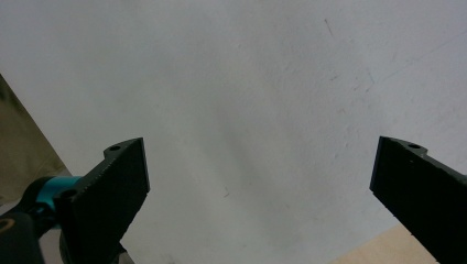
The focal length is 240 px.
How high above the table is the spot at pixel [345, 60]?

Approx. 0.0 cm

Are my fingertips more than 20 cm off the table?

No

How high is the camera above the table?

Approx. 19.4 cm

